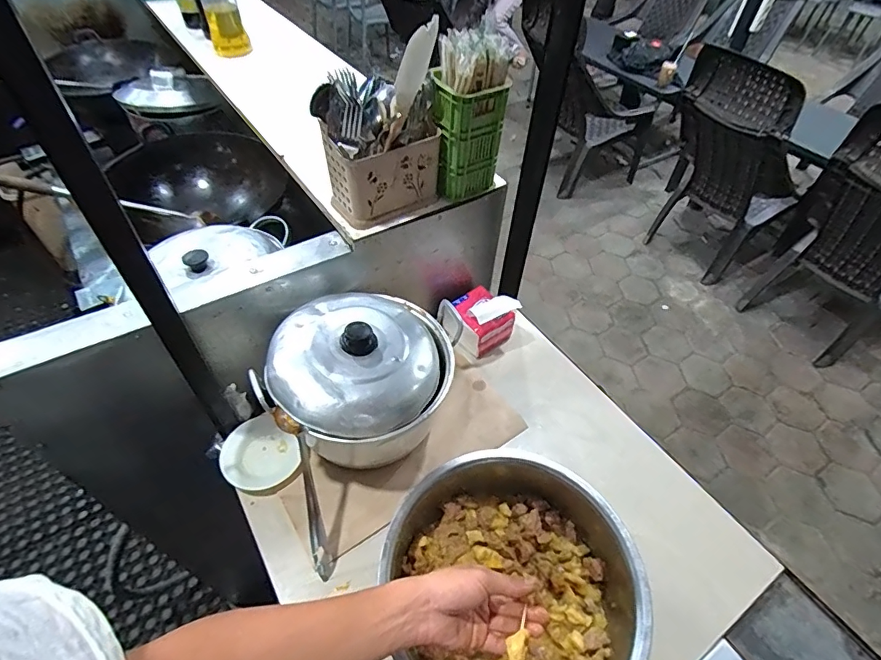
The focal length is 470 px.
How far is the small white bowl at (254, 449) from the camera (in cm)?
70.8
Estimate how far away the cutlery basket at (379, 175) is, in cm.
69.4
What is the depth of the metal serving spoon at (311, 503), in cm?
60.9
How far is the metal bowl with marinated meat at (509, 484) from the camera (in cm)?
56.2
